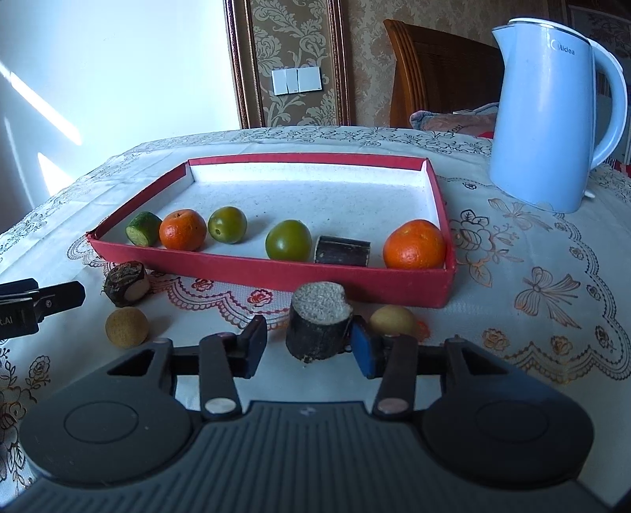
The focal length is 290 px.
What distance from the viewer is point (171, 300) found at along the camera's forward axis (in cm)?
20.6

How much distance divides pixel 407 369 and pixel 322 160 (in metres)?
0.296

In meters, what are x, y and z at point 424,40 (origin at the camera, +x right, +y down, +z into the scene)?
(0.505, -0.896, 0.953)

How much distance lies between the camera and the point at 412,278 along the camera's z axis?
16.2 centimetres

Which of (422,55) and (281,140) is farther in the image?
(422,55)

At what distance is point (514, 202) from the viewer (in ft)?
0.906

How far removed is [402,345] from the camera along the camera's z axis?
0.084 m

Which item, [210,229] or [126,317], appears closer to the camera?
[126,317]

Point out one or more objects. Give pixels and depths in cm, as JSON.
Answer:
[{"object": "upright dark cylinder chunk", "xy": [319, 327], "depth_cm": 12.5}]

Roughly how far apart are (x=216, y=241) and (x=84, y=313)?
14.2cm

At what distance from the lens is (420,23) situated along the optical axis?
97.2 cm

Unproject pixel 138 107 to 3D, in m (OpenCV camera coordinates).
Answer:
(-0.562, -0.472, 0.781)

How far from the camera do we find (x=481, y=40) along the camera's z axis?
1122 mm

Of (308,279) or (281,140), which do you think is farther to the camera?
(281,140)

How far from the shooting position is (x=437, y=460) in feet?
0.127

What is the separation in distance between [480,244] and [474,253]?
15mm

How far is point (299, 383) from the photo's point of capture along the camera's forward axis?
14.6 cm

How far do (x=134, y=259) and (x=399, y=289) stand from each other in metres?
0.220
